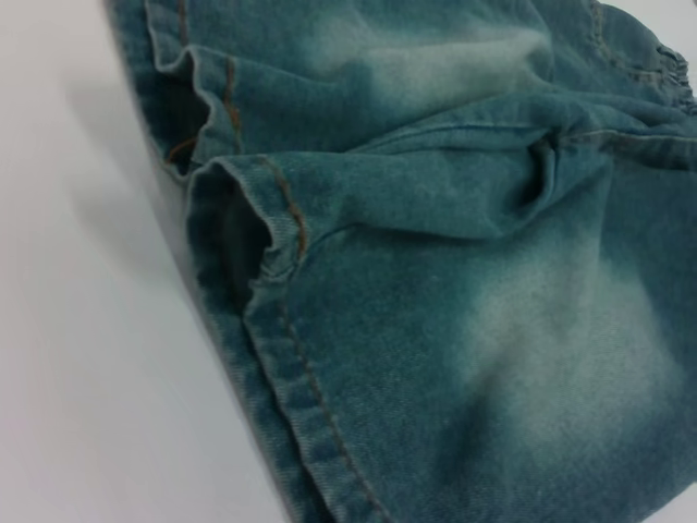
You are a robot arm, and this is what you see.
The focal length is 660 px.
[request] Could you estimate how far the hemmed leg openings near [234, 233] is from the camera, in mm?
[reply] approx. 221 millimetres
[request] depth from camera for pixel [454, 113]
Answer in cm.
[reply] approx. 30.1 centimetres
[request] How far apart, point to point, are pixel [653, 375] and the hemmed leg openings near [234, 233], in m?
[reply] approx. 0.229 metres
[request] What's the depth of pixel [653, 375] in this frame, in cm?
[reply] approx. 33.1 centimetres
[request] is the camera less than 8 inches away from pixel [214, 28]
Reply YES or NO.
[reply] NO
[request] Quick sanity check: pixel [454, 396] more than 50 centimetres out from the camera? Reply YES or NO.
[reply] NO
